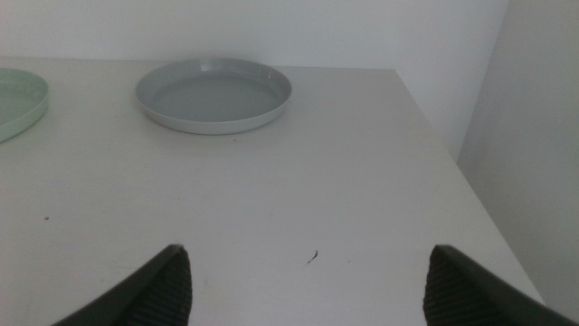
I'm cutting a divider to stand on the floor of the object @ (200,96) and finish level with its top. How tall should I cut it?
0.7 inches

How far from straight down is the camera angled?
55 degrees

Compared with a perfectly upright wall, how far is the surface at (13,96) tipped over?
90 degrees

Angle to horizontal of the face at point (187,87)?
1 degree

